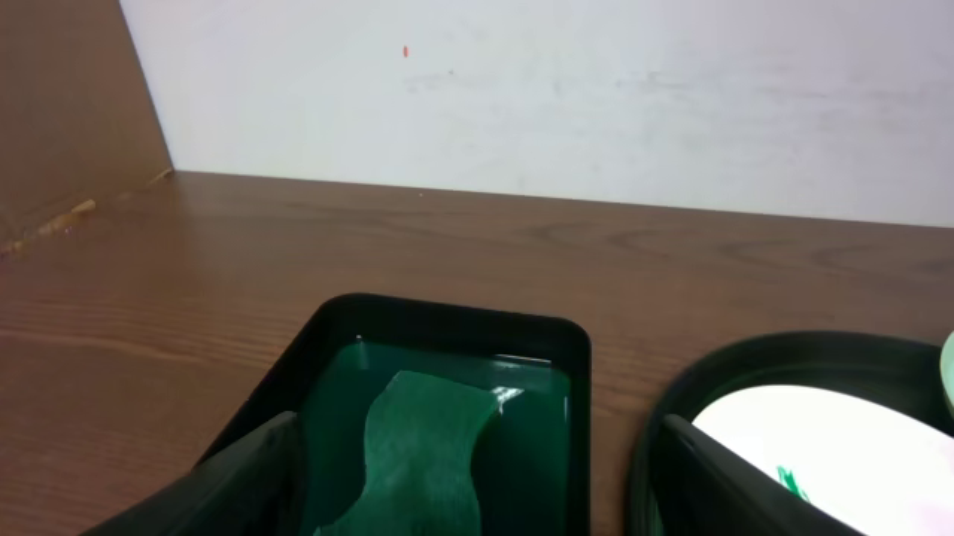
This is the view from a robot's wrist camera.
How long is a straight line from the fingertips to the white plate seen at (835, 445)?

0.29 meters

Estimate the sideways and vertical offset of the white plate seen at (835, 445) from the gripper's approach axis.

right 0.21 meters, then down 0.14 meters

